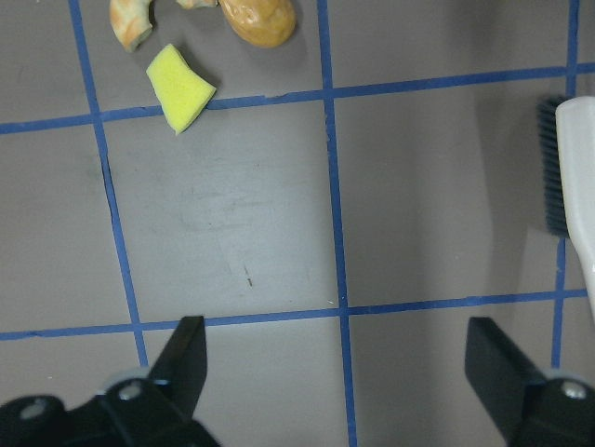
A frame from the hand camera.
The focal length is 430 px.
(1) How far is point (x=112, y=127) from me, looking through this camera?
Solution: 0.446 m
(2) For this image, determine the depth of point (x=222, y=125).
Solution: 0.444 m
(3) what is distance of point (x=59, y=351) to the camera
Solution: 0.488 m
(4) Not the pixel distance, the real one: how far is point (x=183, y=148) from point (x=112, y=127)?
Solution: 0.077 m
